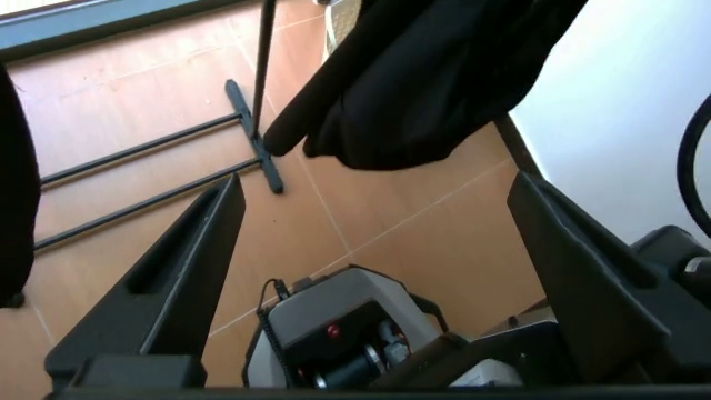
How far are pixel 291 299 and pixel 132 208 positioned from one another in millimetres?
562

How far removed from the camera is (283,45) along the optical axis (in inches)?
51.92

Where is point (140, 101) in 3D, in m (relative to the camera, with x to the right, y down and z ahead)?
(-0.650, -0.298, 1.091)

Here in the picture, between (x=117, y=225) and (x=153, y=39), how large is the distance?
23.02 inches

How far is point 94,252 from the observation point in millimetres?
1007

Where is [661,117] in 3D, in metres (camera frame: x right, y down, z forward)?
(0.868, -0.233, 1.012)

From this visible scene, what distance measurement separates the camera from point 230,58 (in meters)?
1.20

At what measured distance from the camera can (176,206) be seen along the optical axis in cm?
109.6

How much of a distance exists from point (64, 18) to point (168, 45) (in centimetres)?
27.1

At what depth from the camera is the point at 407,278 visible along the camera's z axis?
1.33m

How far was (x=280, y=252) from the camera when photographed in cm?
119.4

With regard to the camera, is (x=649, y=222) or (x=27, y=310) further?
(x=649, y=222)

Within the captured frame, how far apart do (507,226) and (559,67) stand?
0.65 m

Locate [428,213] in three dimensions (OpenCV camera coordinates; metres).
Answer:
(0.288, 0.055, 1.409)

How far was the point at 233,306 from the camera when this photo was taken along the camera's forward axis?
1115 millimetres

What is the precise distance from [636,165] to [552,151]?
0.29m

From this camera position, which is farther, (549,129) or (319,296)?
(549,129)

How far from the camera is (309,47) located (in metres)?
1.35

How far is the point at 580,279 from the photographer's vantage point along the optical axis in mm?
145

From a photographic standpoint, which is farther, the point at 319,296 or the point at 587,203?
the point at 587,203

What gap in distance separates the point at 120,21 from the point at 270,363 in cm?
108.6
